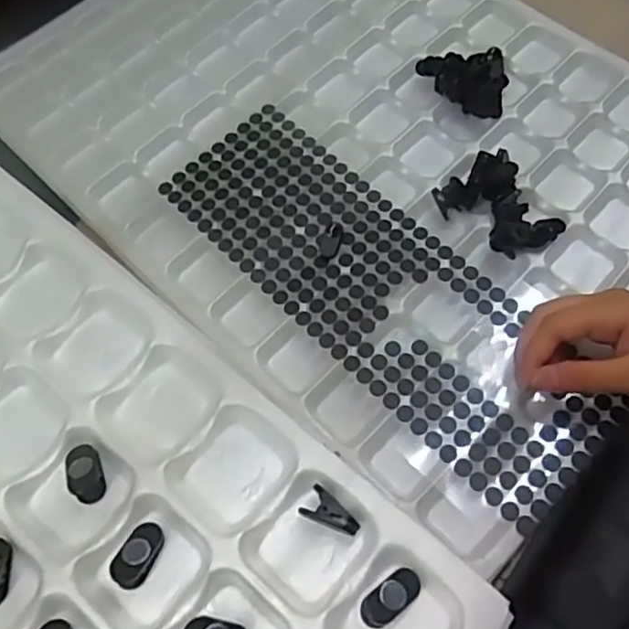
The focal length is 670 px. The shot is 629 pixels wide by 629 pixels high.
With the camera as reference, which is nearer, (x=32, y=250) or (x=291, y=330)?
(x=32, y=250)

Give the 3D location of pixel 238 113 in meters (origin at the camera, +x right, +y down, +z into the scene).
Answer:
(-0.056, -0.150, 0.501)

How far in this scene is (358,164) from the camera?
0.463m

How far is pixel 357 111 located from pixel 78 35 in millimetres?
240

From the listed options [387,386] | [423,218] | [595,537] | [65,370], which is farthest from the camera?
[595,537]

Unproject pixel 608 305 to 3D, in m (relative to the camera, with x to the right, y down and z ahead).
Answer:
(0.156, -0.004, 0.342)

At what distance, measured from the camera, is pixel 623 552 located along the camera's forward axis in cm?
51.1

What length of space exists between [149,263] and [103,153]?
0.340 feet

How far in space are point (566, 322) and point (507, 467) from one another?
0.283 feet

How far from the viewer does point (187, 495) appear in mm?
271

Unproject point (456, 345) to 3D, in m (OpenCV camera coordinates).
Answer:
(0.087, 0.019, 0.404)

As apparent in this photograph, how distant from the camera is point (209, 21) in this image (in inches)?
21.50

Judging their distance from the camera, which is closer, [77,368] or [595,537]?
[77,368]

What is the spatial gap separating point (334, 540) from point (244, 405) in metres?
0.064

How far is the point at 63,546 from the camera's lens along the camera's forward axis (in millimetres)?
274

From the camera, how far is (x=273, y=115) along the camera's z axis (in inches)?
19.06

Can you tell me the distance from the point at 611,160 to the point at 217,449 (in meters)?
0.342

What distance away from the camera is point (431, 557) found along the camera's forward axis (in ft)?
0.808

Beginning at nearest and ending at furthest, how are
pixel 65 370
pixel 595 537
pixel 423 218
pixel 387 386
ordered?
1. pixel 65 370
2. pixel 387 386
3. pixel 423 218
4. pixel 595 537

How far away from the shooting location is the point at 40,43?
0.538 meters

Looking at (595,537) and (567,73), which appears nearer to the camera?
(567,73)

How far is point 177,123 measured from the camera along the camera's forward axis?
19.28 inches

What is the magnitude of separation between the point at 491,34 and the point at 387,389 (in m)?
0.303
